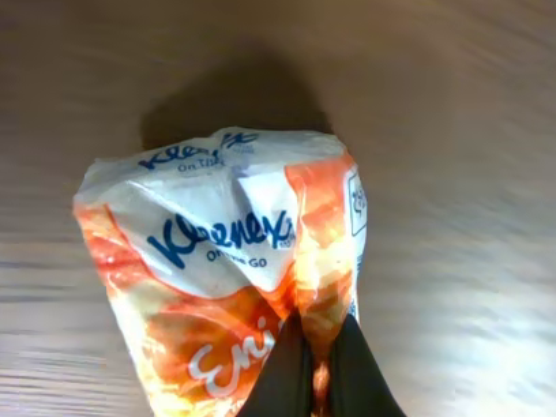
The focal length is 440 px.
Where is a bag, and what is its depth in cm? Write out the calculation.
Location: (222, 217)
Edges: (114, 311), (365, 212)
Size in pixels = sqrt((365 - 114)**2 + (311 - 212)**2) = 270 px
Actual size ~ 5.3 cm
Depth = focal length * actual size / size in pixels = 440 * 5.3 / 270 = 8.6 cm
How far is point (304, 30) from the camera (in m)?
0.091
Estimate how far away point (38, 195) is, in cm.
10.2
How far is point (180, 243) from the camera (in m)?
0.083
